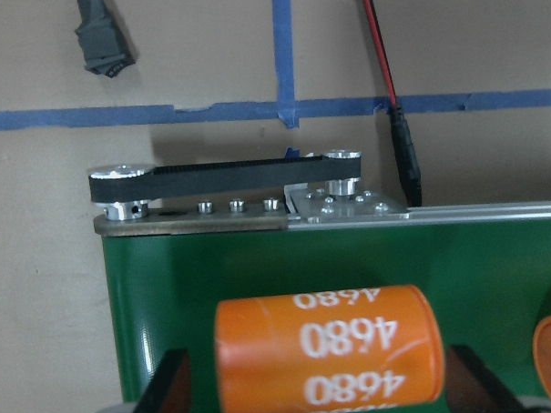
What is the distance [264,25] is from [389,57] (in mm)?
71

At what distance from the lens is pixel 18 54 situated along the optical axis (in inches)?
8.68

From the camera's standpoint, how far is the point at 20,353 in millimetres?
261

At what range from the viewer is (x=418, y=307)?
160mm

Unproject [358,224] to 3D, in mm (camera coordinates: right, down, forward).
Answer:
(35, 8, 180)

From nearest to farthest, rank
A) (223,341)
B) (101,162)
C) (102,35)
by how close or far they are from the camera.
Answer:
1. (223,341)
2. (102,35)
3. (101,162)

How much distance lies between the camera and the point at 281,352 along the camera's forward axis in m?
0.148

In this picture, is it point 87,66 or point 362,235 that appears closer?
point 362,235

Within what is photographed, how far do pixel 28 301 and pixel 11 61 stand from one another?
13.7cm

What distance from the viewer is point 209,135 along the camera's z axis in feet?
0.776

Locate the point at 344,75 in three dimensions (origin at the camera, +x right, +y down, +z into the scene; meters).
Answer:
(0.038, -0.072, 0.233)

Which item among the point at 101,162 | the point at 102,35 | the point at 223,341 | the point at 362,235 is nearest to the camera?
the point at 223,341

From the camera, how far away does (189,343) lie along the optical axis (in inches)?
7.32

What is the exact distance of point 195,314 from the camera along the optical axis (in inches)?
7.20

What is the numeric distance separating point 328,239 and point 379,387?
0.196 feet

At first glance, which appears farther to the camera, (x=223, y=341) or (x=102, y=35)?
(x=102, y=35)

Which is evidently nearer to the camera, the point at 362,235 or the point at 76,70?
the point at 362,235

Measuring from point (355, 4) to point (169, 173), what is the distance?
13.7 cm

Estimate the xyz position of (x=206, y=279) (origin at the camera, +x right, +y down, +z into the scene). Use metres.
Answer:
(-0.029, 0.031, 0.180)

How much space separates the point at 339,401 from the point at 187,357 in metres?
0.057

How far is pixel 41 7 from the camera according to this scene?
216mm

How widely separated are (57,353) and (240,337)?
0.567ft

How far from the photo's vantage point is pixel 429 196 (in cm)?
25.3
